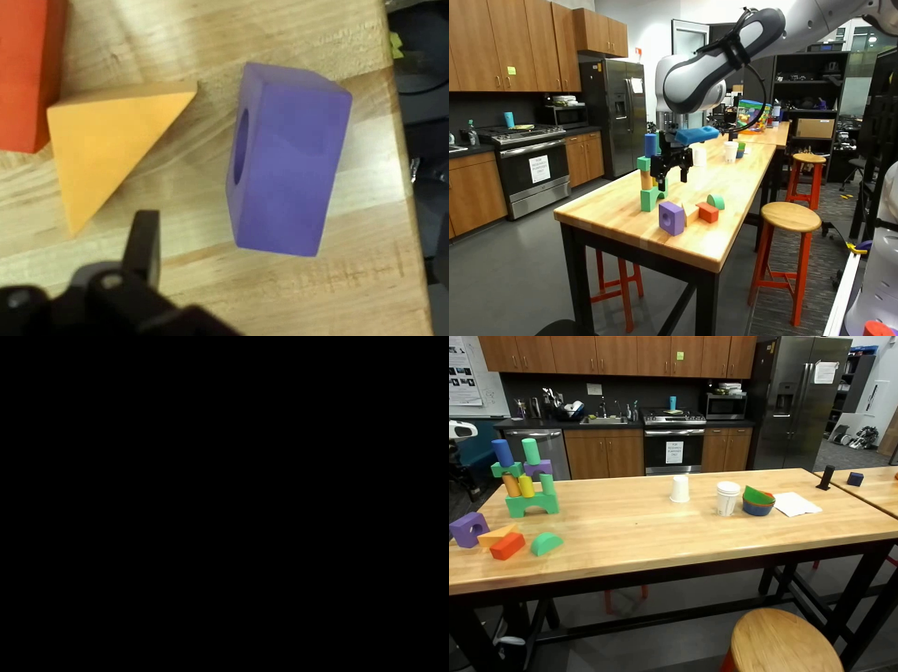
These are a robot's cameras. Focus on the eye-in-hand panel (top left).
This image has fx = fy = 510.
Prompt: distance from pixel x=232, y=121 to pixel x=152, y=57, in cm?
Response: 5.7

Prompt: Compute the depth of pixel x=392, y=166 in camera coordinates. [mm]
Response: 302

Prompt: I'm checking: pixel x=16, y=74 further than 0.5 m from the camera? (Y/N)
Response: N

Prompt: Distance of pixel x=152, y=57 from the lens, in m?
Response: 0.279

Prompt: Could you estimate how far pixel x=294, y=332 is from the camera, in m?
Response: 0.338

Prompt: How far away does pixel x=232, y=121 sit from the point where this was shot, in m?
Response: 0.293

